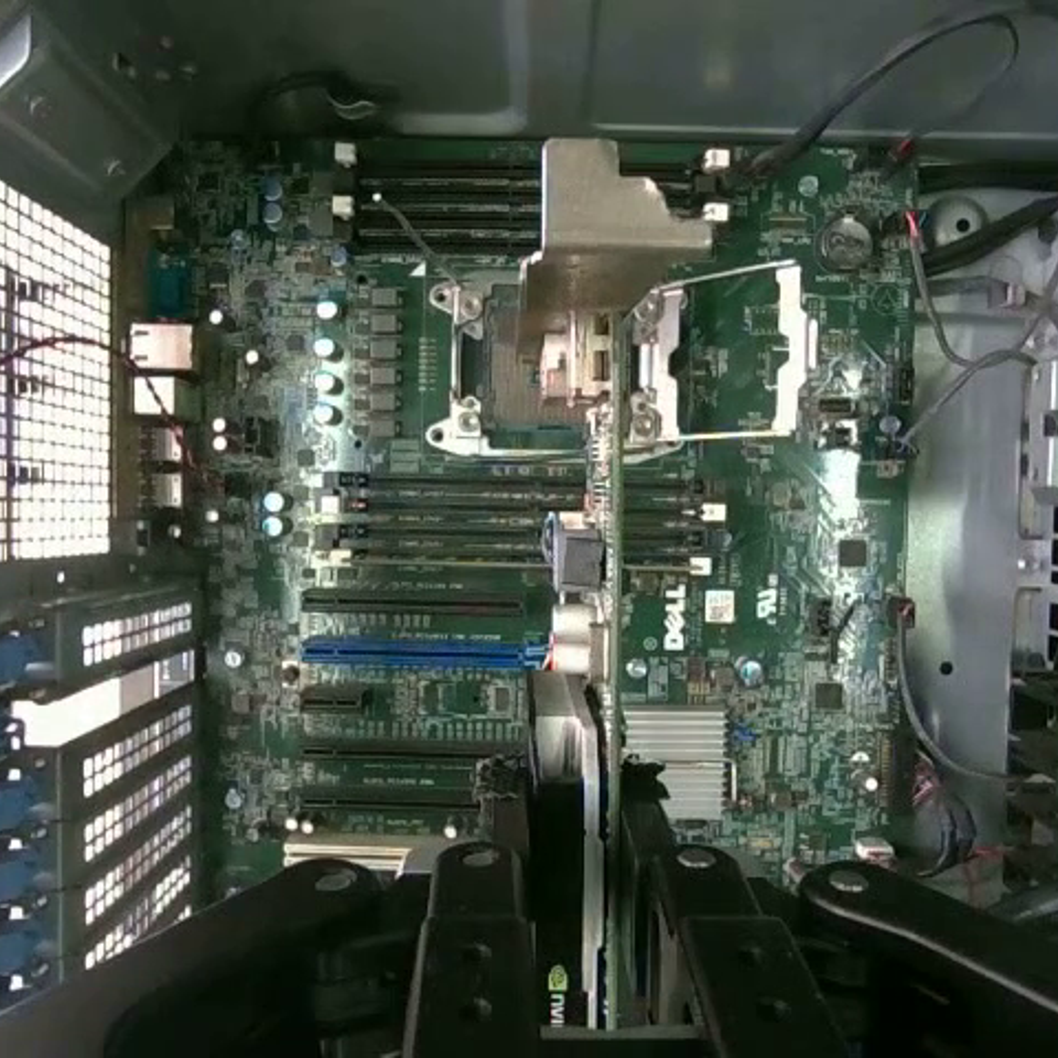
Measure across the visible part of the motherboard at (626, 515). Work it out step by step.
Physical span ≈ 29.6 cm
Edge pixels: (168, 515), (902, 515)
Span in pixels = 902 − 168 = 734 px
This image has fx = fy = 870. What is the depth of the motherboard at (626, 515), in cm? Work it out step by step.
Distance = focal length × physical span / span in pixels = 870 × 29.6 / 734 = 35.1 cm
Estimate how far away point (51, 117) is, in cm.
24.4
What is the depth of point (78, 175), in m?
0.276
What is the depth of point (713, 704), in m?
0.352
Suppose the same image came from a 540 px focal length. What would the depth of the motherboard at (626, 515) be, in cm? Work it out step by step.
Distance = focal length × physical span / span in pixels = 540 × 29.6 / 734 = 21.8 cm
